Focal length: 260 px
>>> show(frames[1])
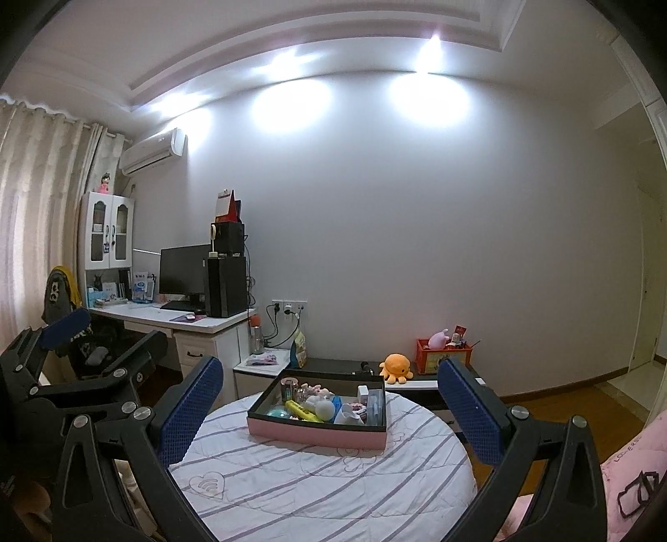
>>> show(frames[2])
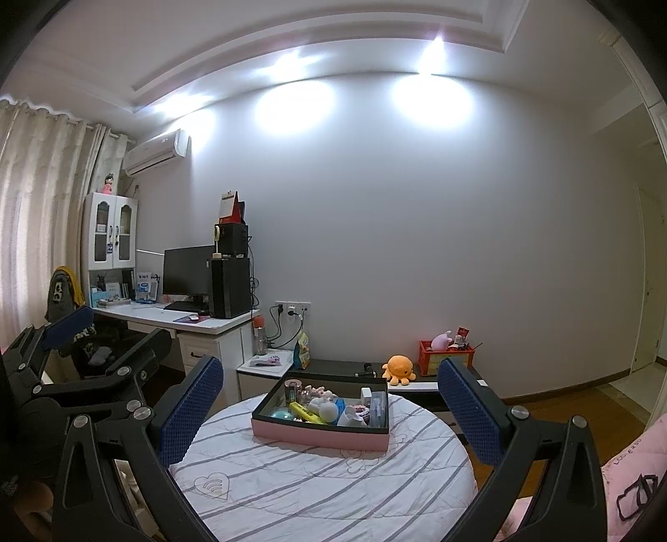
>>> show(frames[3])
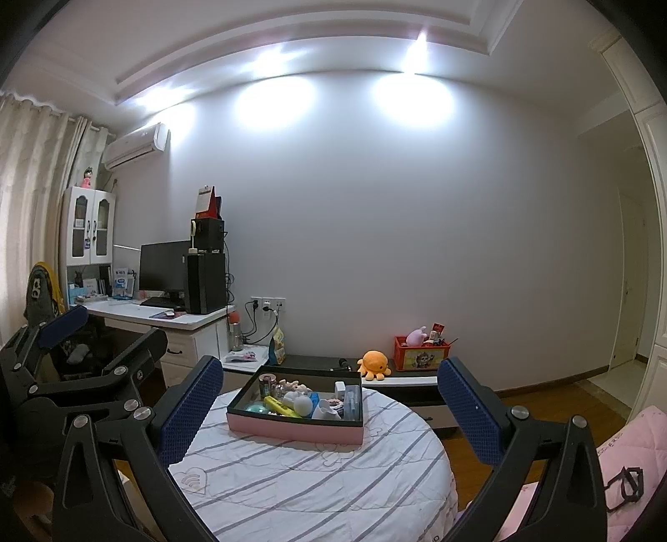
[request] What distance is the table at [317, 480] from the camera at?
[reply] The camera's distance to the table at [317, 480] comes out to 1.1ft.
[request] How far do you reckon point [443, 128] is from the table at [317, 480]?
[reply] A string stretched from point [443, 128] to the table at [317, 480] would measure 6.7ft.
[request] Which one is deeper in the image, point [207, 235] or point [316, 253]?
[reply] Between point [207, 235] and point [316, 253], the one that lies farther from the camera is point [316, 253].
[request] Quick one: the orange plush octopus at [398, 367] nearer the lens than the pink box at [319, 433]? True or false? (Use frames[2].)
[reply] false
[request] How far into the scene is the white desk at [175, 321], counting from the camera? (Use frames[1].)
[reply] The camera is separated from the white desk at [175, 321] by 4.3ft.
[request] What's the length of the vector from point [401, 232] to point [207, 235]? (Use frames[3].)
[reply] The vector from point [401, 232] to point [207, 235] has a length of 3.9ft.
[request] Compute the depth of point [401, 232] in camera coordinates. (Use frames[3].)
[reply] Point [401, 232] sits 5.2ft from the camera.
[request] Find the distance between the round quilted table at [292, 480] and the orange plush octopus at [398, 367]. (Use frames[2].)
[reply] As the crow flies, the round quilted table at [292, 480] to the orange plush octopus at [398, 367] is 3.6ft.
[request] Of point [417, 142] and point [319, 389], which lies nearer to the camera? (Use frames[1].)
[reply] Measured from the camera, the closer of point [417, 142] and point [319, 389] is point [319, 389].
